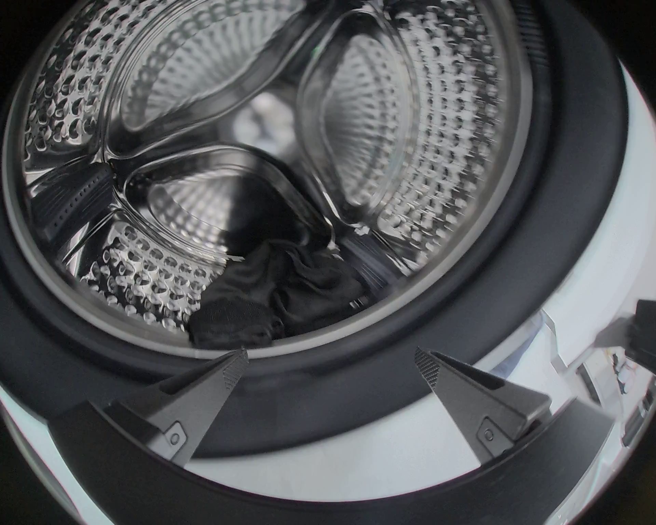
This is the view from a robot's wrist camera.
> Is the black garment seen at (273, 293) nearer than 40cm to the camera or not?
Yep.
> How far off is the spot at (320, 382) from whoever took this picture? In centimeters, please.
11.1cm.
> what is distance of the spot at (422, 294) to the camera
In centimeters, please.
13.3cm.
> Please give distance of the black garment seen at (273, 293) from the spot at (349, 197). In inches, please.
8.4in.
